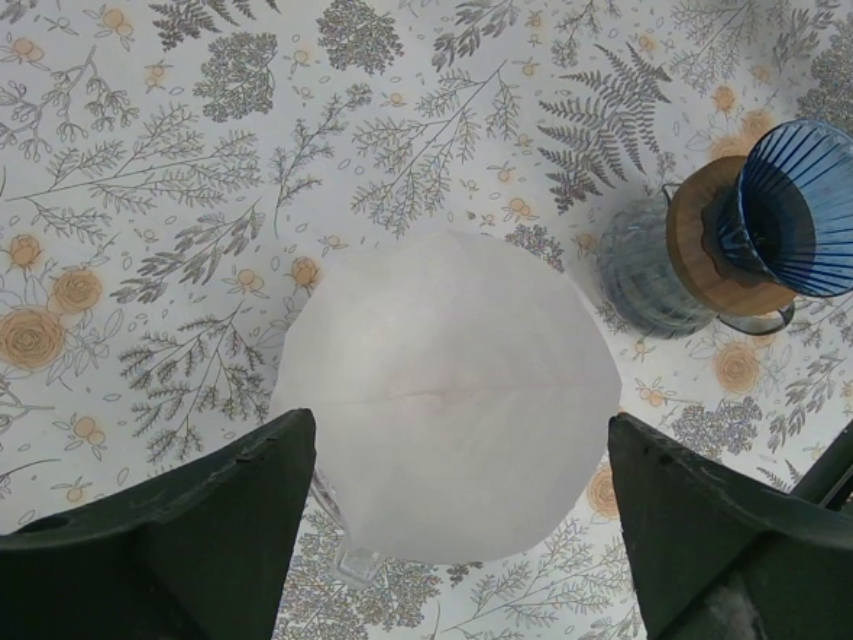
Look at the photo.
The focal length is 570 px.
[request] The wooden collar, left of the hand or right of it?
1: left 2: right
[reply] 2: right
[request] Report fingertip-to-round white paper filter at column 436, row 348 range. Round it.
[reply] 4 centimeters
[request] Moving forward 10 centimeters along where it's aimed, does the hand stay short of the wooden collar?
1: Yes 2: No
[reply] 1: Yes
